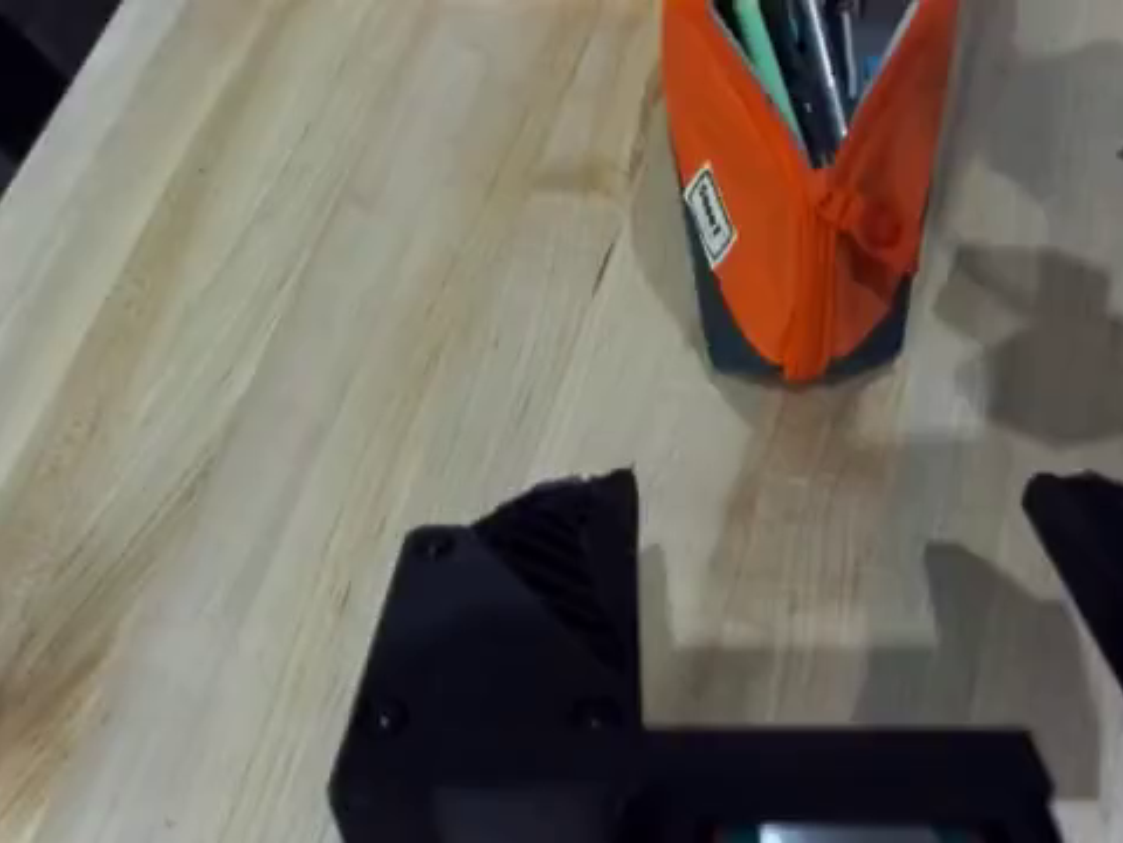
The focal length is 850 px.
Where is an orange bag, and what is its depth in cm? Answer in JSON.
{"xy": [805, 232], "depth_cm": 27.9}
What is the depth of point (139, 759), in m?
0.327
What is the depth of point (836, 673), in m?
0.308
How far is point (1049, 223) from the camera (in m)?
0.359
